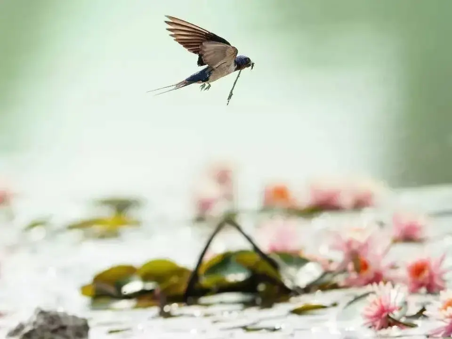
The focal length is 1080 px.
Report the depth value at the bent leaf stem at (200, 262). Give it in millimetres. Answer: Roughly 2203 mm from the viewpoint.
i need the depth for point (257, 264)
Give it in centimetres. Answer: About 228.7 cm from the camera.
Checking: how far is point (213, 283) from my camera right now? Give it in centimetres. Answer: I'd say 230.5 cm.
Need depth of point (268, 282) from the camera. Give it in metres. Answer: I'd estimate 2.299 m.
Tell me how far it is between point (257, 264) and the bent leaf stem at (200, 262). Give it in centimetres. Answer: Just about 14.2 cm.
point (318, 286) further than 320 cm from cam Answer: Nope
